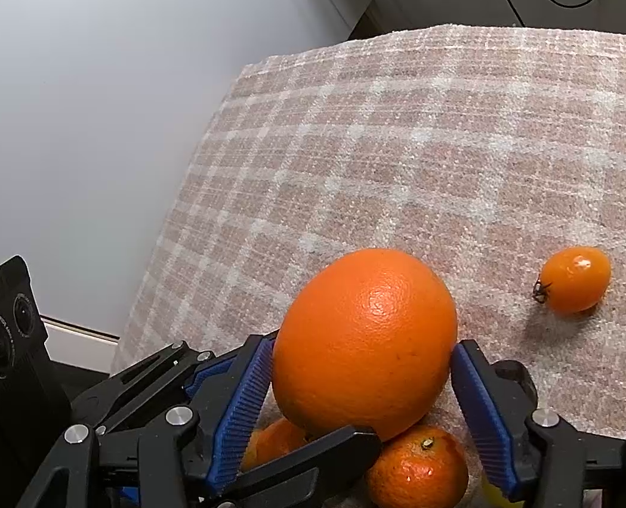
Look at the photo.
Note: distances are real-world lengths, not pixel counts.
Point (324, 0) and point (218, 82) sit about 22.4 cm from each other.
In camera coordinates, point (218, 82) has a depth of 38.7 cm.
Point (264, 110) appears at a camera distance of 30.8 cm.
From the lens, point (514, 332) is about 13.1 cm away.
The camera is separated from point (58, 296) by 31.8 cm.
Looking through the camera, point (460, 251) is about 15.8 cm away.
